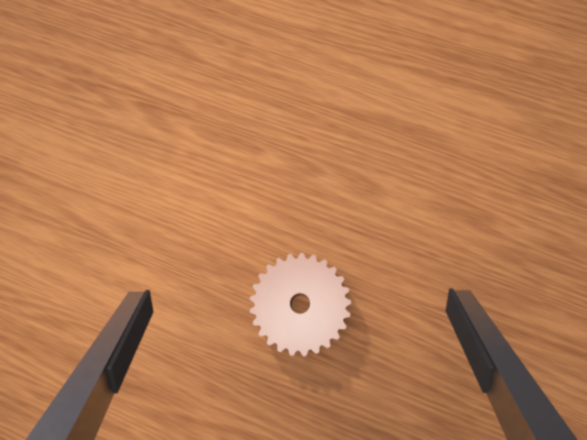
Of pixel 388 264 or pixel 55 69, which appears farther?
pixel 55 69

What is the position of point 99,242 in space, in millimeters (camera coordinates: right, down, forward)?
(-99, 11, 239)

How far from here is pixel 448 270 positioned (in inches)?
8.92

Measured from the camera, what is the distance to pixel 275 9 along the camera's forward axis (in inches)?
10.35

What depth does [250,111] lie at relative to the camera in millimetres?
250

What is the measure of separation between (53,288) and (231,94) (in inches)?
5.30

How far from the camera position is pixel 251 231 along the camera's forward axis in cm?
23.6

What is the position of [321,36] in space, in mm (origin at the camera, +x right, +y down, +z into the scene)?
(15, -101, 258)

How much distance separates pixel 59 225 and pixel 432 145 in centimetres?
19.6

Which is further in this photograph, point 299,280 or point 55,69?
point 55,69

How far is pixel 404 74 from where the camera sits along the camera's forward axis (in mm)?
250

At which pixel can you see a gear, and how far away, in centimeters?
(281, 297), 21.2 centimeters

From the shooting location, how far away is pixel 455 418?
0.696 ft

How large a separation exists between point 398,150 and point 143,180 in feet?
0.435

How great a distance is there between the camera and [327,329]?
0.683 ft

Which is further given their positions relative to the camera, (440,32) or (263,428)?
(440,32)

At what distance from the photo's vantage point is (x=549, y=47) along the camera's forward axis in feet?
0.817

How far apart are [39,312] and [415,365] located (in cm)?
18.4
